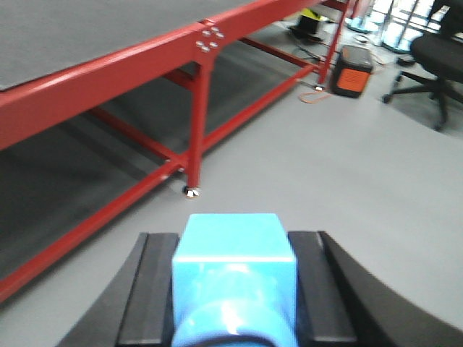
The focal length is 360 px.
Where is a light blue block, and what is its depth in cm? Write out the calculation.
Position in the image: (235, 264)
Edges: (173, 280), (296, 280)
Size in pixels = 296 − 173 = 123 px
Physical size ≈ 3.3 cm
Depth = focal length × physical size ÷ size in pixels = 360 × 3.3 ÷ 123 = 9.7 cm
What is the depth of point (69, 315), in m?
1.167
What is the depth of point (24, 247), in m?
1.325
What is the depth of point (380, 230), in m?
1.575
